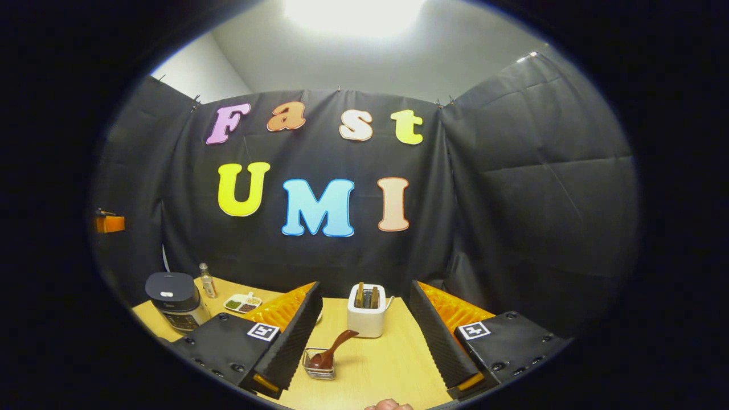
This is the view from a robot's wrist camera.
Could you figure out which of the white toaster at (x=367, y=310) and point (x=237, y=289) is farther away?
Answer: point (x=237, y=289)
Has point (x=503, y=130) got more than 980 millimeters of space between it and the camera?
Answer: no
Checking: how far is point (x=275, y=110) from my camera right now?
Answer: about 822 millimeters
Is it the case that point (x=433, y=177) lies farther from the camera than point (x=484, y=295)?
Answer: yes
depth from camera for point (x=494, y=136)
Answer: about 626 millimeters
